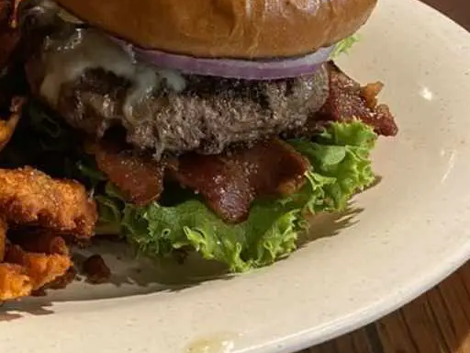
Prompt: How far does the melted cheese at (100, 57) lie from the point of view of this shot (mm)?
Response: 447mm or so.

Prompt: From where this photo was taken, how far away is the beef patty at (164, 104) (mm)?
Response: Somewhere near 438mm.

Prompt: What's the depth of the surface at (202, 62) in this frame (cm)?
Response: I'd estimate 43.1cm.

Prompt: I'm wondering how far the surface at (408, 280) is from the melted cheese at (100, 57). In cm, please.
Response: 12.0cm or so.

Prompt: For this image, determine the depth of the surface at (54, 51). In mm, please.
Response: 454mm from the camera.

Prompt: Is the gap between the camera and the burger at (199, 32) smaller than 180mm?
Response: no

